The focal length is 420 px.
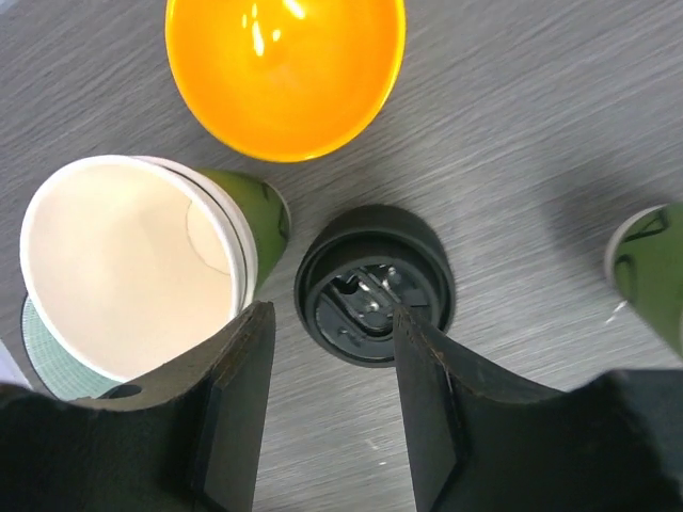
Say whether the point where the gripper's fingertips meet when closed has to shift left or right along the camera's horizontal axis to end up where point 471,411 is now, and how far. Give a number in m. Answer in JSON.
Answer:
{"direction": "right", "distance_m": 0.023}

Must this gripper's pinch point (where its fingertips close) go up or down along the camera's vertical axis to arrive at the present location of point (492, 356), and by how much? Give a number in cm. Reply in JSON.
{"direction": "down", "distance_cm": 4.6}

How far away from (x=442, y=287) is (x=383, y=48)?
0.121 m

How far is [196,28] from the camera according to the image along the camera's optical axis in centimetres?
20.1

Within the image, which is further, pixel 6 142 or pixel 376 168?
pixel 6 142

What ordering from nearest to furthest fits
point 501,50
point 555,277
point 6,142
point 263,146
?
point 263,146, point 501,50, point 555,277, point 6,142

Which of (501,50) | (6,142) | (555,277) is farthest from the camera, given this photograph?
(6,142)

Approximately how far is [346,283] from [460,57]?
140mm

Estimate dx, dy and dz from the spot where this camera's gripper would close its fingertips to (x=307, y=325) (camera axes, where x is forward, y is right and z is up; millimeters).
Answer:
(85, -16, -19)

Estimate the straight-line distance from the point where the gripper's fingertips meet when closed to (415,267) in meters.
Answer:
0.078

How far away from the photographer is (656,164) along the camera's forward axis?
23.0 centimetres

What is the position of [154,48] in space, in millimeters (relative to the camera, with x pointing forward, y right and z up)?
(255, -116, 129)

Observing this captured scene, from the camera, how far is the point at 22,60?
0.271 metres

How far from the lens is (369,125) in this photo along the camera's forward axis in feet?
0.813

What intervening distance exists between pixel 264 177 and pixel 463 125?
12.4cm

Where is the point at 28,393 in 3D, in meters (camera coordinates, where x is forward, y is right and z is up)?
(0.036, -0.028, -0.012)

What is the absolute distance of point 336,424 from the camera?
304 millimetres

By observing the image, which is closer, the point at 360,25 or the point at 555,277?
the point at 360,25

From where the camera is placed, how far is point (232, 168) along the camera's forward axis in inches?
10.50

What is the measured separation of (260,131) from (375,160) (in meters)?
0.073

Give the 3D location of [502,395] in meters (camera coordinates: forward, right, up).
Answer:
(0.066, 0.025, -0.022)

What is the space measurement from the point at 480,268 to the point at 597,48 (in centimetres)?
13.4

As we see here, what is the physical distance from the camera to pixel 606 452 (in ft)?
0.123

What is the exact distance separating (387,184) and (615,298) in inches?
6.06

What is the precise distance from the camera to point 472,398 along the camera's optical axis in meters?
0.064

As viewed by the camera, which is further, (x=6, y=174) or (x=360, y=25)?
(x=6, y=174)

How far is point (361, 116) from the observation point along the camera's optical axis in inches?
7.55
